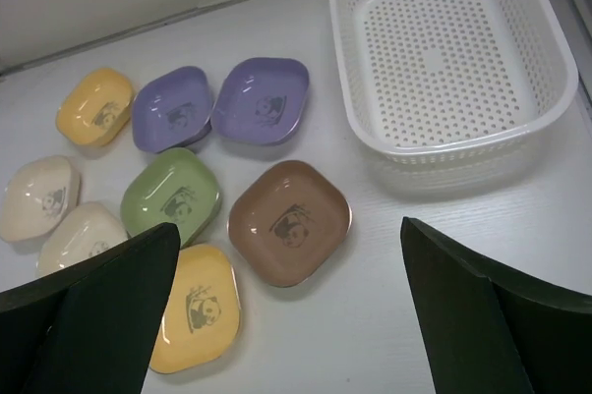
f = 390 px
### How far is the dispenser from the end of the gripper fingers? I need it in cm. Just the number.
not in this picture

